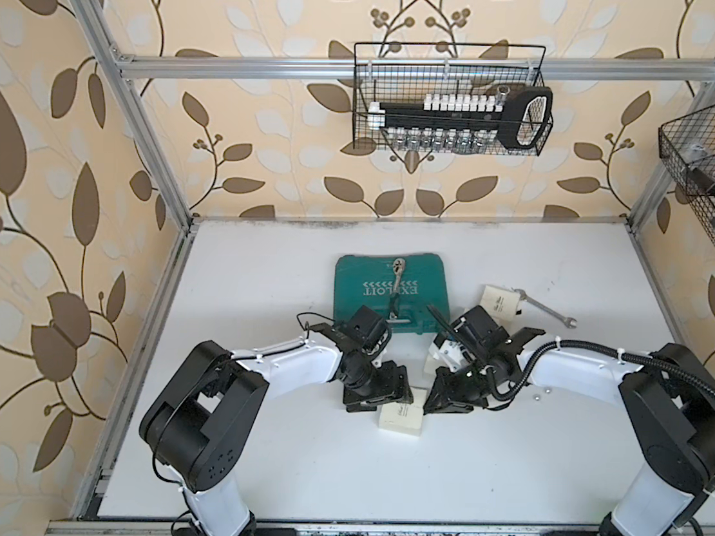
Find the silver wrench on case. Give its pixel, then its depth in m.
(398, 266), 1.047 m
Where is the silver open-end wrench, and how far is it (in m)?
(570, 321), 1.029 m
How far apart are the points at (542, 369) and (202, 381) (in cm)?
42.4
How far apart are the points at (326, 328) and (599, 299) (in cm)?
68.5
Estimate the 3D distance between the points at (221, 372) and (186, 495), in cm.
15.5
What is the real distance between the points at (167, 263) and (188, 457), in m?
0.847
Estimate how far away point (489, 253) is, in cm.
118.4
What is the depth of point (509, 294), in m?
1.056
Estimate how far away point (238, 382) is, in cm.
48.8
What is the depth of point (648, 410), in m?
0.473
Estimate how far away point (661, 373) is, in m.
0.527
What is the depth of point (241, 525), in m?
0.638
